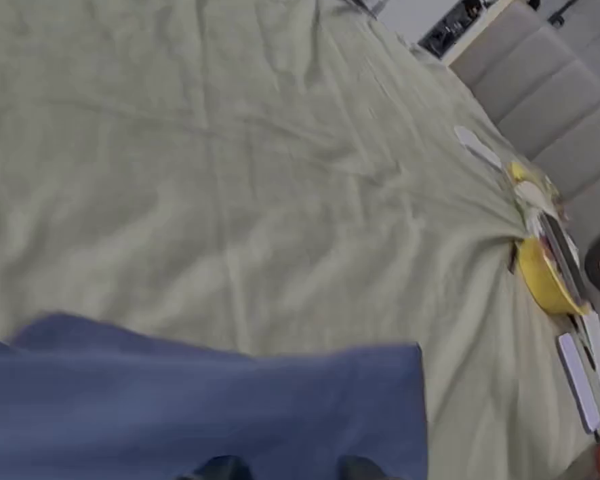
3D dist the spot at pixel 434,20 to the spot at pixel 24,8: 284.9 cm
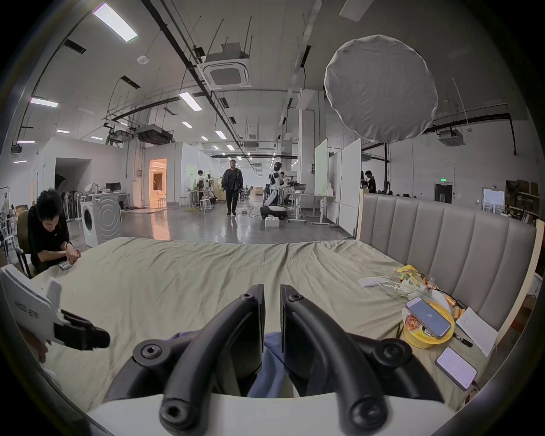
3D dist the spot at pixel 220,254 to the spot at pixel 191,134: 800.4 cm
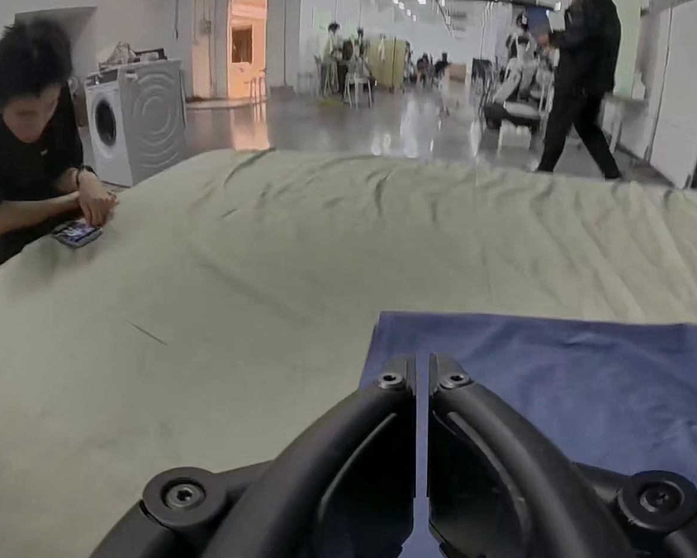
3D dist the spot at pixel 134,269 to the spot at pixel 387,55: 697.1 cm
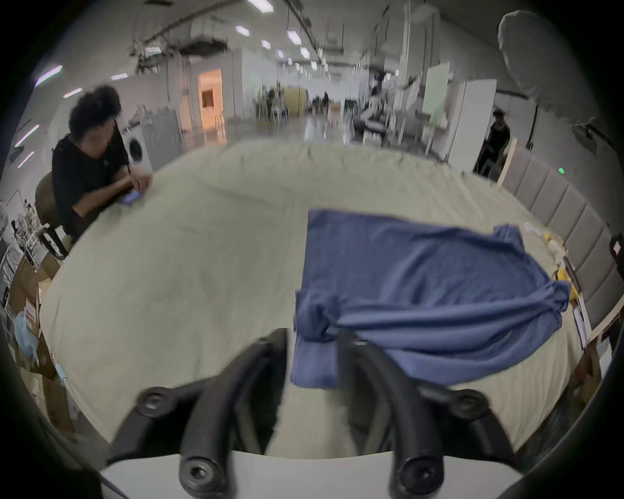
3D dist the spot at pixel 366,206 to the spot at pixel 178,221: 36.8 cm
